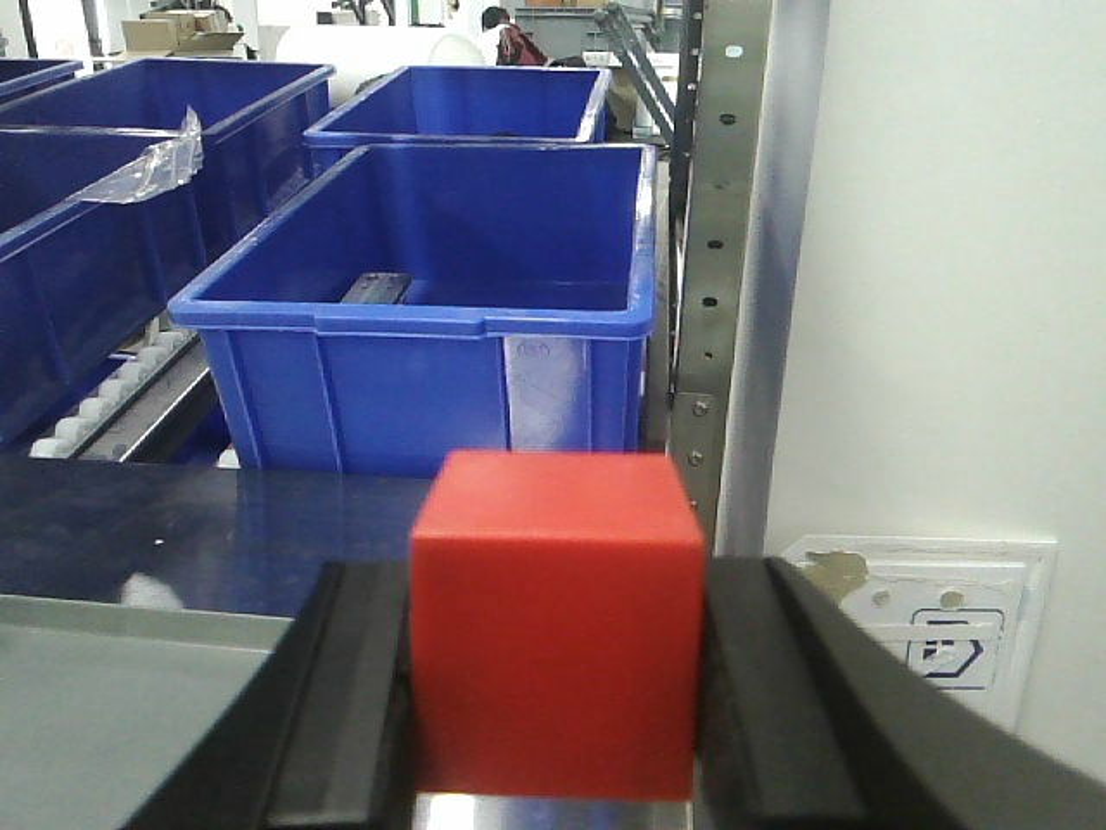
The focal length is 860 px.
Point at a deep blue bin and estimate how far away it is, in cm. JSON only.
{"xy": [436, 104], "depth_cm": 141.4}
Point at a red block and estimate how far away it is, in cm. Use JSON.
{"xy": [559, 561], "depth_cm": 9.0}
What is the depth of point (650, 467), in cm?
10.9
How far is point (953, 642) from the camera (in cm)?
86.7
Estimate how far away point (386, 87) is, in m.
1.26
